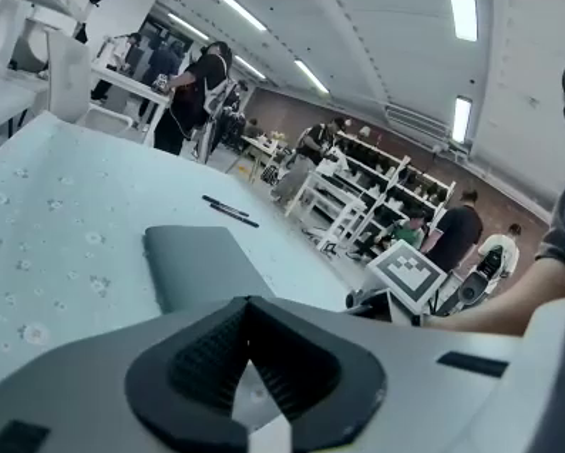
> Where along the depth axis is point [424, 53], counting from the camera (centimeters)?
Approx. 196.5 cm
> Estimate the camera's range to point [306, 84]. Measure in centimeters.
Approx. 437.3 cm
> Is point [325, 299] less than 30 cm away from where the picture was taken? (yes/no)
No
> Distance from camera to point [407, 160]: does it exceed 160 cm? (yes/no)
Yes
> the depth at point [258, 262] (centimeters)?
Approx. 43.9 cm
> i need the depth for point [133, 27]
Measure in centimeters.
Approx. 240.8 cm
